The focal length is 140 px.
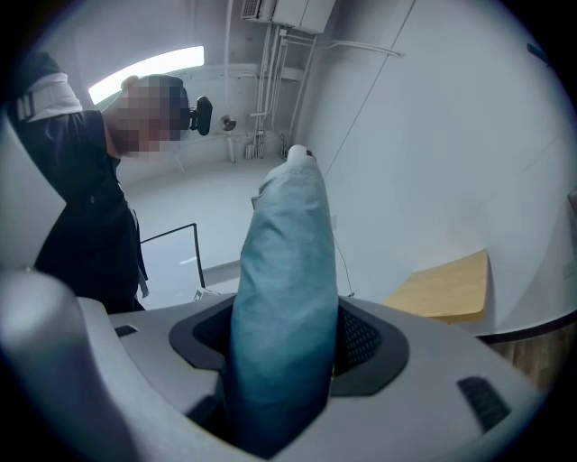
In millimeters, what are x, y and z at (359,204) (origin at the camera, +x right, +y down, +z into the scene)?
(714, -245, 1277)

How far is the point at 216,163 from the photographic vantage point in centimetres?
186.1

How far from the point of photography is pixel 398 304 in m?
0.55

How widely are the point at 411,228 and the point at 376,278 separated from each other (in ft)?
2.20

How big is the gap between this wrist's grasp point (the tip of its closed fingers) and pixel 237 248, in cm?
138.4

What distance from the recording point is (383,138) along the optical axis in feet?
2.72

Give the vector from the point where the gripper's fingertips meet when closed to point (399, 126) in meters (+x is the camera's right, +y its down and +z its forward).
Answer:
(0.800, -0.780, 0.565)

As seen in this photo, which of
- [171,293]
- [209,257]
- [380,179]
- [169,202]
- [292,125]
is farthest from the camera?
[292,125]

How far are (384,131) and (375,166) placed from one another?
299 millimetres

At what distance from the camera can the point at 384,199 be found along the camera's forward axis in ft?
3.30

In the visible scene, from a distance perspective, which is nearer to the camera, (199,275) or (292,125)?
(199,275)

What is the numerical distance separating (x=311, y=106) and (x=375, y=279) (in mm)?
2220

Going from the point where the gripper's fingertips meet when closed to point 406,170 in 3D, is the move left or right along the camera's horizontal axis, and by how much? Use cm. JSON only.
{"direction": "right", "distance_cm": 85.3}

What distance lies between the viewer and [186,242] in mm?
866

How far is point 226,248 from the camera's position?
53.20 inches

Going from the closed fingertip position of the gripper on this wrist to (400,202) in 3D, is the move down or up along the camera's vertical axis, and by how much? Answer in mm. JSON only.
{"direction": "up", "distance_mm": 254}

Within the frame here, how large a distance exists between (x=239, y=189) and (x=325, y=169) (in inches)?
45.04

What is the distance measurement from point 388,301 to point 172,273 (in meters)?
1.41

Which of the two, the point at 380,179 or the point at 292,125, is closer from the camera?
the point at 380,179

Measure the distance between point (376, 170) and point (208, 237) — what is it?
1766 millimetres

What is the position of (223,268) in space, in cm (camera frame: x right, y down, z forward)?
(-72.8, 44.4, 140.0)

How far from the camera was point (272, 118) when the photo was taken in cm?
156.7

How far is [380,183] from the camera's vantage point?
1.00 metres

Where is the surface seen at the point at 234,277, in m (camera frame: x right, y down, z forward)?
(-0.588, 0.535, 1.388)

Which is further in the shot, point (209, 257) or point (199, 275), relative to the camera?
point (209, 257)

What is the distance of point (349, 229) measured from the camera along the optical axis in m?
1.50

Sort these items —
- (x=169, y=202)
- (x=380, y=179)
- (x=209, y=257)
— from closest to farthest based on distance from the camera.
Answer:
(x=380, y=179), (x=209, y=257), (x=169, y=202)
